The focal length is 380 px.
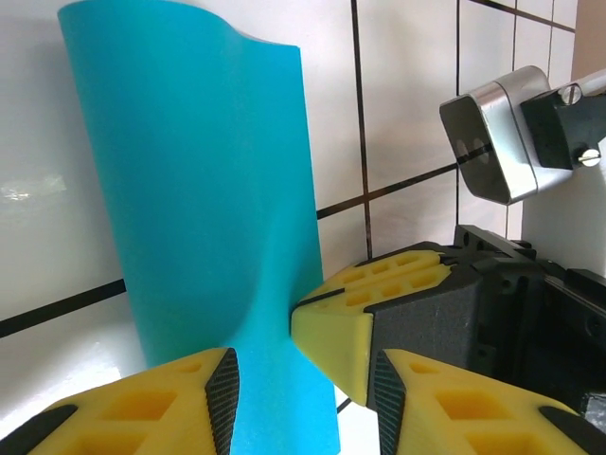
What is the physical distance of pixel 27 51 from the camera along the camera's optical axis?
0.083 meters

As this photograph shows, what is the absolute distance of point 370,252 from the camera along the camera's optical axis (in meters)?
0.187

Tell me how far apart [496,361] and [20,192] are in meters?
0.153

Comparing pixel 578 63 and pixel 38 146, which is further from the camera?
pixel 578 63

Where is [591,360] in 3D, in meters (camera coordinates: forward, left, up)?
(0.111, -0.087, -0.039)

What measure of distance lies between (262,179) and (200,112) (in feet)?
0.107

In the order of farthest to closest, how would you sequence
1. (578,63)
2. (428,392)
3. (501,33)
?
1. (578,63)
2. (501,33)
3. (428,392)

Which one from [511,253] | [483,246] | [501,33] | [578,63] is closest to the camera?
[511,253]

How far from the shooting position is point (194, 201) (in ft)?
0.371

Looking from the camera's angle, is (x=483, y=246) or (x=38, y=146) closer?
(x=38, y=146)

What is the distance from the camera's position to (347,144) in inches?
6.47

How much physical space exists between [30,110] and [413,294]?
118 millimetres

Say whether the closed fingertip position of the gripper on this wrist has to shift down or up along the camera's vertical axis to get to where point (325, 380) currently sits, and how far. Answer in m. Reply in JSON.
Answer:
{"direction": "down", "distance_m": 0.035}

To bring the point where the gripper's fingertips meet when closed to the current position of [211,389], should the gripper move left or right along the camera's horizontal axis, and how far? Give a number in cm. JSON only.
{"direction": "left", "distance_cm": 1.8}

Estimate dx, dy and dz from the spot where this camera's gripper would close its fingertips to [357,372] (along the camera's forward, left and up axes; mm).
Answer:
(33, -18, -14)

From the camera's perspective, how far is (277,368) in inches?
5.61

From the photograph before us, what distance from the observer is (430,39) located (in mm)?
201

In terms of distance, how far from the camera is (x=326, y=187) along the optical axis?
0.519 feet

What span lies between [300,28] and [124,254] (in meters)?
0.100

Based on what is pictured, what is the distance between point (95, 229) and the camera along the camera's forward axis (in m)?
0.098

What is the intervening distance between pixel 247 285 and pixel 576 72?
51.4cm

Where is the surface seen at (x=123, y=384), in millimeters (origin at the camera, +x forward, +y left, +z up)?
(71, 34, -29)

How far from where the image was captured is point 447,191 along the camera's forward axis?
23.8 centimetres

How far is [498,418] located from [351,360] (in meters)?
0.066

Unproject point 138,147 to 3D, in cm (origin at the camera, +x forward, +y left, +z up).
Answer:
(10.0, 4.4, 2.2)

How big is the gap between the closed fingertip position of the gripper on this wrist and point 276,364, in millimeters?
51
